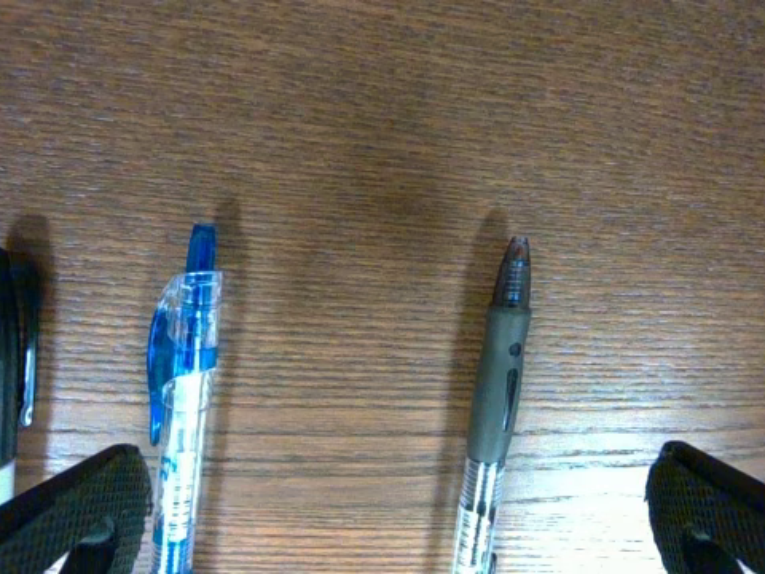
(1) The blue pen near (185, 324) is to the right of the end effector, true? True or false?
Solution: false
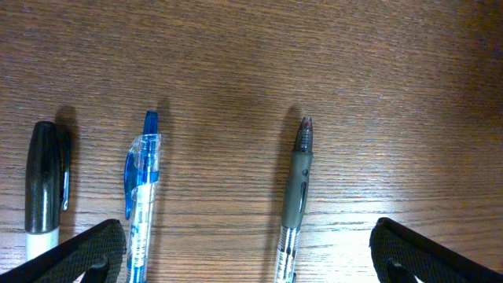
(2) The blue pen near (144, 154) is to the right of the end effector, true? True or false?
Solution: false
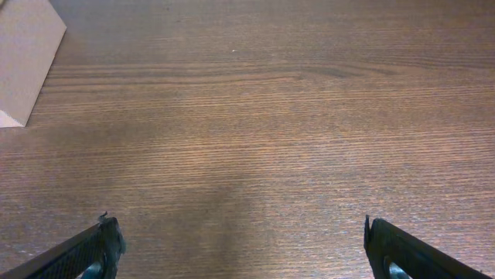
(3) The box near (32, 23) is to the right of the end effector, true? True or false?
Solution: false
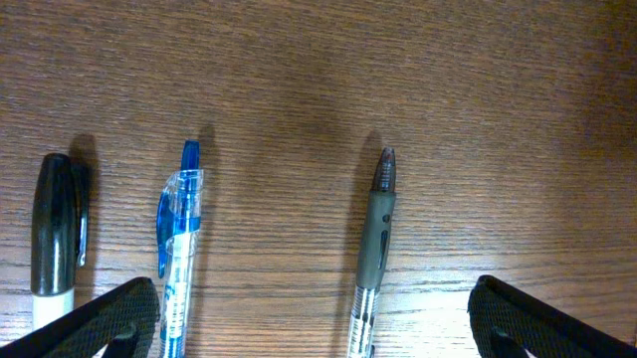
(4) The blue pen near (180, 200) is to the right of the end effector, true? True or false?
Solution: false
